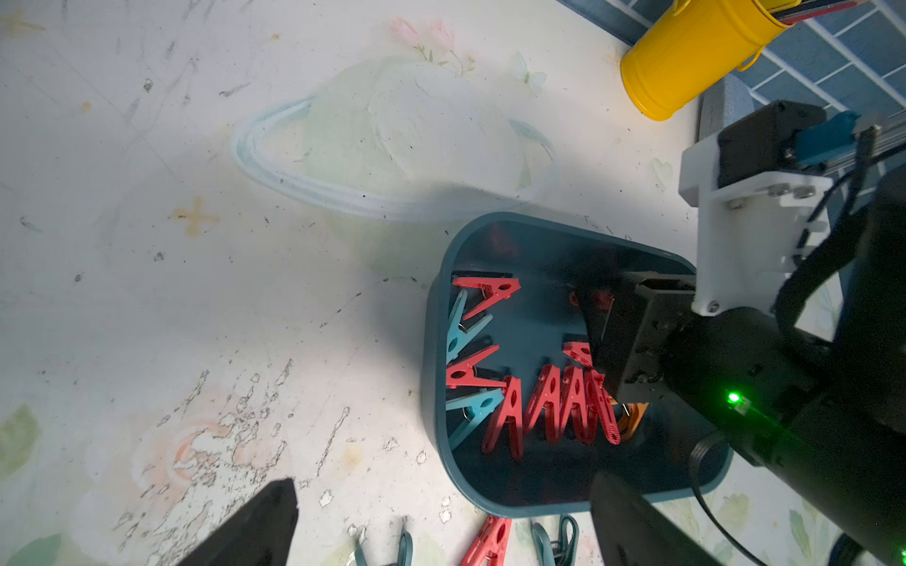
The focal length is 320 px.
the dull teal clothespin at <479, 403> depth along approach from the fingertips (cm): 10.9
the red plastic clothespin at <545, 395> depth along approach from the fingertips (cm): 12.4
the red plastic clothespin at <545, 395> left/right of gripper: right
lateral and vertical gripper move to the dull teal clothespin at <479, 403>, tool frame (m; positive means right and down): 0.025, 0.077
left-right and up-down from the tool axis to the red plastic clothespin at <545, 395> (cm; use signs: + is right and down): 7.8, 8.4
